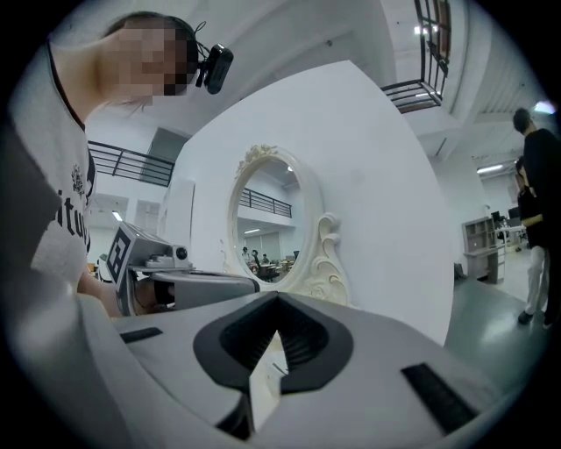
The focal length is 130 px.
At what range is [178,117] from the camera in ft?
8.673

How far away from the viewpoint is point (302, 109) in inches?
20.04

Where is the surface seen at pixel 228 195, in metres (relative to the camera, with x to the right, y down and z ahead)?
(-0.282, -0.150, 0.675)

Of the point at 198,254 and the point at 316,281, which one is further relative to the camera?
the point at 198,254

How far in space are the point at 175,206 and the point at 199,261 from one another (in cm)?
57.2

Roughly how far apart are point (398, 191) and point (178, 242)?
1466 mm

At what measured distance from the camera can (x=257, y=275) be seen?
572mm

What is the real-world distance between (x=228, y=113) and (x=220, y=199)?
96.7 centimetres

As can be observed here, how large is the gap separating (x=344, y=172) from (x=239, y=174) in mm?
490

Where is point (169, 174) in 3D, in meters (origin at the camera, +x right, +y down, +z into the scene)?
(-2.721, -1.199, 2.565)

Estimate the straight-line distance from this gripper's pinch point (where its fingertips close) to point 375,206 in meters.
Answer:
0.363

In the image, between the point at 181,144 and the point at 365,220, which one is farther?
the point at 181,144

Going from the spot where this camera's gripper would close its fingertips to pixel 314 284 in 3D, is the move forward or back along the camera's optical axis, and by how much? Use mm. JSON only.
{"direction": "forward", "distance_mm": 254}

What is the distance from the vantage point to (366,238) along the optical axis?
1.076 feet

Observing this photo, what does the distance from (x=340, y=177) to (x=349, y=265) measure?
0.891 ft

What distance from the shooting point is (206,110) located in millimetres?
3030

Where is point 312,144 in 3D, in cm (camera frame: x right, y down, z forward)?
(12.4, -31.0, 46.2)

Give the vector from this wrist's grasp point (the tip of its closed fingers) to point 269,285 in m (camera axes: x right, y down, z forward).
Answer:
(-0.035, 0.178, 0.361)

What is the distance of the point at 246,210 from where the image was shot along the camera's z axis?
0.670m

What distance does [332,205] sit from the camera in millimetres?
397

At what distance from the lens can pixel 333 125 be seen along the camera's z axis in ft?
1.365

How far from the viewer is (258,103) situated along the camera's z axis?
2.452 ft

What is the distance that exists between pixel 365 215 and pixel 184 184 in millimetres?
1478

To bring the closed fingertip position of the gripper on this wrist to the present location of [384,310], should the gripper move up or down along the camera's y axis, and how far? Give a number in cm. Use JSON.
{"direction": "down", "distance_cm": 18.4}

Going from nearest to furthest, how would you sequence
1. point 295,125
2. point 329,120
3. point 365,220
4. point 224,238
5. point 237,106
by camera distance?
point 365,220 < point 329,120 < point 295,125 < point 224,238 < point 237,106

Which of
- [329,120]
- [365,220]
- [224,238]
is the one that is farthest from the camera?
[224,238]

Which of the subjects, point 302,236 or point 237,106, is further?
point 237,106
